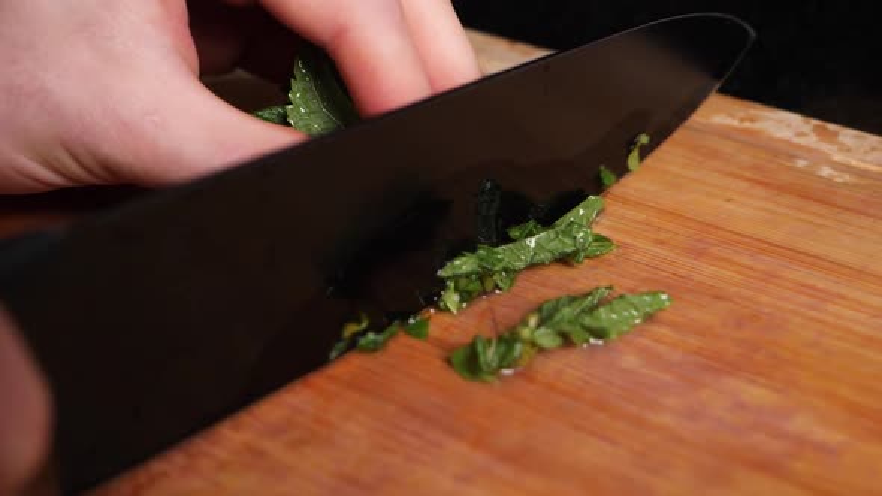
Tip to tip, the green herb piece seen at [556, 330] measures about 1.8 in.
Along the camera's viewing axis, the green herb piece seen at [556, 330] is 11.3 in out.
